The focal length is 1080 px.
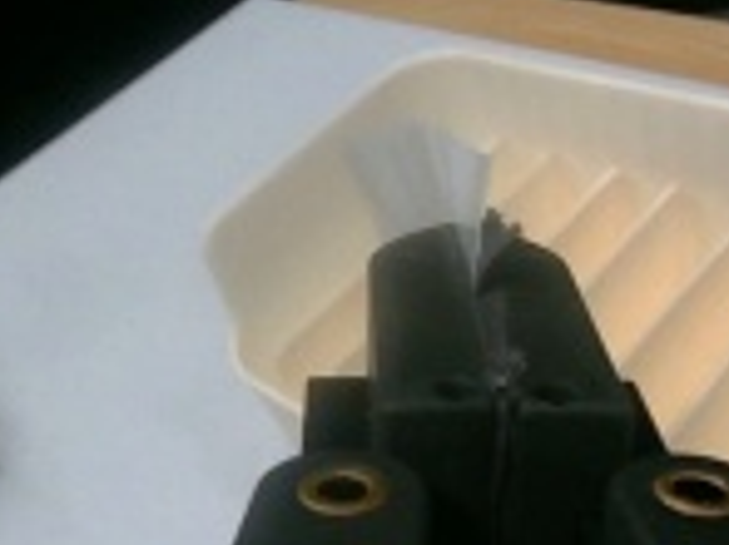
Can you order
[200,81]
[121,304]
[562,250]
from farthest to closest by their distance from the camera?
[200,81]
[121,304]
[562,250]

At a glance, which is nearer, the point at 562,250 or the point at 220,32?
the point at 562,250

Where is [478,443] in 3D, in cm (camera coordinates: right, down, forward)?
(0.8, 1.3, 8.0)

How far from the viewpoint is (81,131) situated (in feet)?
2.133

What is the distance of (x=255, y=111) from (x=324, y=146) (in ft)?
0.704

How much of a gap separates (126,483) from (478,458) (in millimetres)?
363

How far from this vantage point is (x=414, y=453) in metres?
0.080

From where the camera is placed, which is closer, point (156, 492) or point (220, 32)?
point (156, 492)

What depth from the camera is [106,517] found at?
16.21 inches

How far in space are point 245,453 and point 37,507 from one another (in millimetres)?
89

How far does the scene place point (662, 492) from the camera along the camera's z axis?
73mm

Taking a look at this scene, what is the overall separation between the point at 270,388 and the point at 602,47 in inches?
12.53

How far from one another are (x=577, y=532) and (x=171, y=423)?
1.225ft

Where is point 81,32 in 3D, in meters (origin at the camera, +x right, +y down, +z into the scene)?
(-0.335, -0.285, 1.273)

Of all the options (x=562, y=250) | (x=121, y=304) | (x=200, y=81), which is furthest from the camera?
(x=200, y=81)

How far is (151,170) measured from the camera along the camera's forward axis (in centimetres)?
58.9

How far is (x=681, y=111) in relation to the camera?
0.348m

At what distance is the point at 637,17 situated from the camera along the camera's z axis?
59.2 cm

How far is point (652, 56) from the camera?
558 mm

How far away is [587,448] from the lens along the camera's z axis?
7.9 centimetres

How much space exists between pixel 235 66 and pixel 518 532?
59.5cm

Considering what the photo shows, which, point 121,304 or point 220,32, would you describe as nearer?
point 121,304

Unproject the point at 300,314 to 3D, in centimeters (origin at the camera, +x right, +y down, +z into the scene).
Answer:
(-2.4, 1.5, 39.7)
